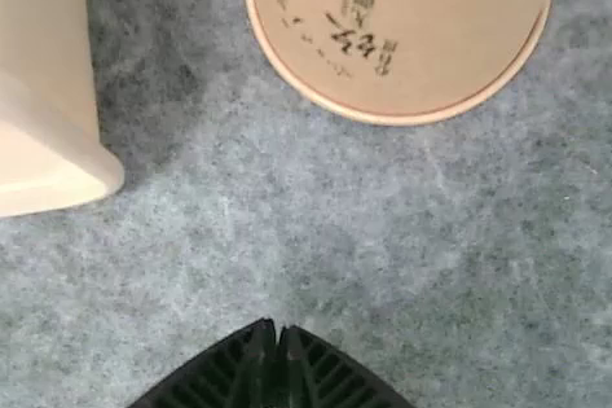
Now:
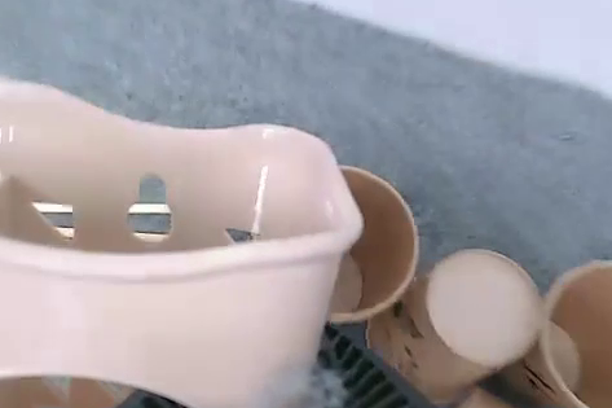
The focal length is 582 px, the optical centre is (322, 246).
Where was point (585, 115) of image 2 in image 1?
out of view
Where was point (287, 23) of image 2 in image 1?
out of view
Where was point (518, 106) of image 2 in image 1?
out of view
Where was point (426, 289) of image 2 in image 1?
out of view
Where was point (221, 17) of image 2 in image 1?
out of view
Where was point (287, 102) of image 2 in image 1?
out of view
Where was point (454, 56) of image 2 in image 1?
out of view
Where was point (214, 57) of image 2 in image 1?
out of view
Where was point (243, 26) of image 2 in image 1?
out of view
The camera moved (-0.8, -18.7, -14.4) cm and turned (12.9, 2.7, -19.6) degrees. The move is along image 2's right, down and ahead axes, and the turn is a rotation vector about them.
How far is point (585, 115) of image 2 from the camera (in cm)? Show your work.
Match in image 1: out of view, so can't triangulate
Depth ≈ 40.3 cm
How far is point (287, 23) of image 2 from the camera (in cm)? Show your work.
Match in image 1: out of view, so can't triangulate
Depth ≈ 40.7 cm
